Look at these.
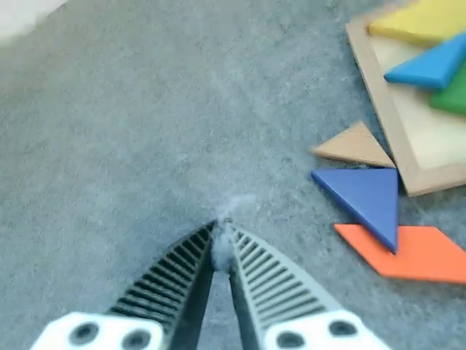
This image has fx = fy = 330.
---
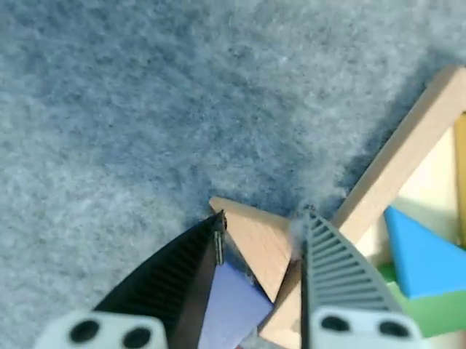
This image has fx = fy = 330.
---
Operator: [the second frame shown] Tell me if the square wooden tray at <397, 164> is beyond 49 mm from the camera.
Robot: yes
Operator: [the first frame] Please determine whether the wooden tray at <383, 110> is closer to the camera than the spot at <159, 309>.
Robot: no
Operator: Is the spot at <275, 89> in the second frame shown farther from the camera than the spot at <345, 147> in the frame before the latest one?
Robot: no
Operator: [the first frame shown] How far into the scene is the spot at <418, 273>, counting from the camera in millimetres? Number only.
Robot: 155
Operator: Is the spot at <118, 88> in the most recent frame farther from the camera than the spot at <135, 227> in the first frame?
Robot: no
